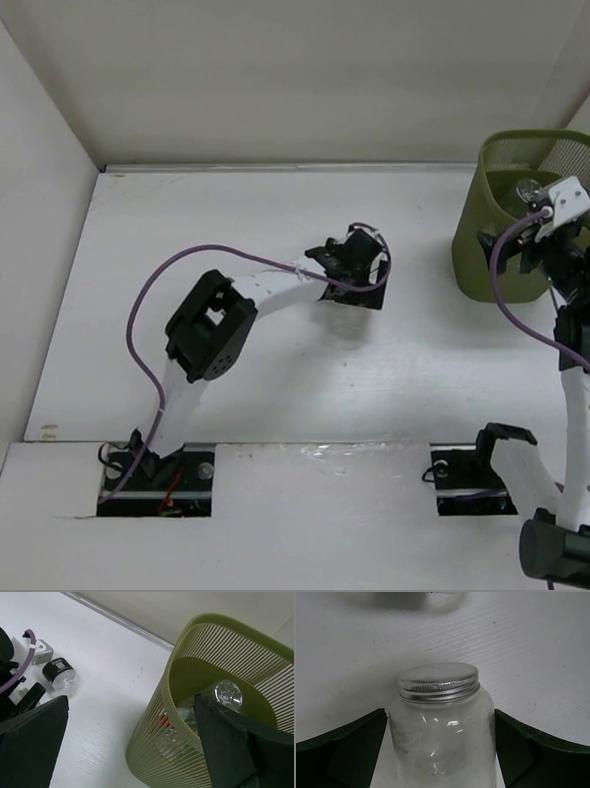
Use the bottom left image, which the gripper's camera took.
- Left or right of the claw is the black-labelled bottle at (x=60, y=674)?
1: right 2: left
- 2
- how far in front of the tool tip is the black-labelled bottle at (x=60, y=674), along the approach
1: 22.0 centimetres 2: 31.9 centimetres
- 1
